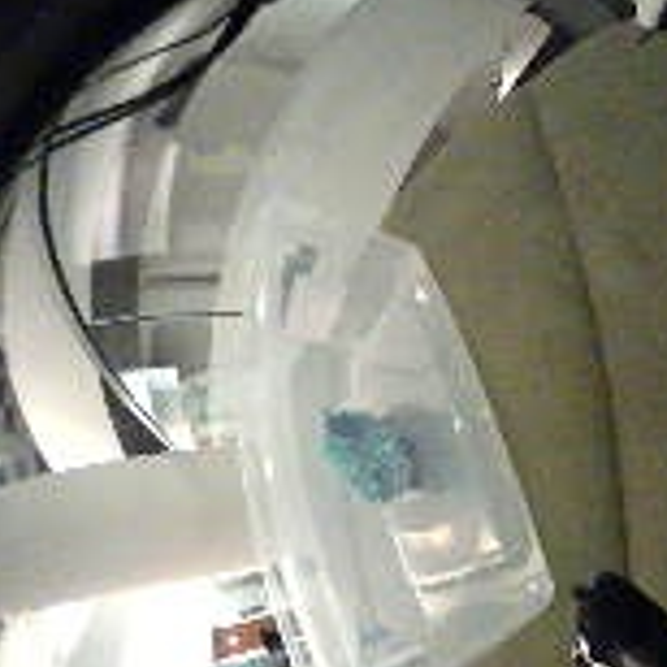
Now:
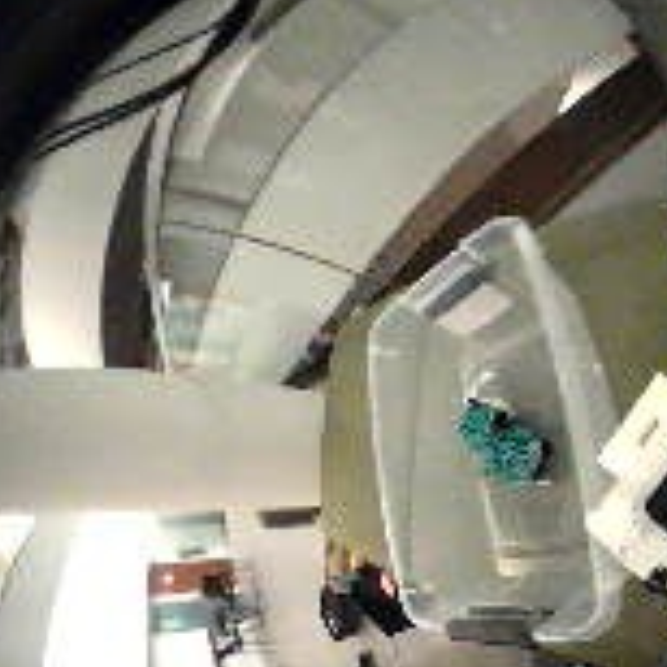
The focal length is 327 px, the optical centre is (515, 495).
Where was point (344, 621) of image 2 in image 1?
hidden
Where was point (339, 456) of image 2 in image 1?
hidden
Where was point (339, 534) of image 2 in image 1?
hidden
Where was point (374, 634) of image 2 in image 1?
out of view
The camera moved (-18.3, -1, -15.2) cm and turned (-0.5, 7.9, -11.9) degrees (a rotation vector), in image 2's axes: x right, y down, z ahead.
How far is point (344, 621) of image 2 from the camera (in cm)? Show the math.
In image 1: hidden, so can't triangulate
Estimated depth ~ 179.9 cm
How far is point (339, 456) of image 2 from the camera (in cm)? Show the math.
In image 1: hidden, so can't triangulate
Estimated depth ~ 96.4 cm
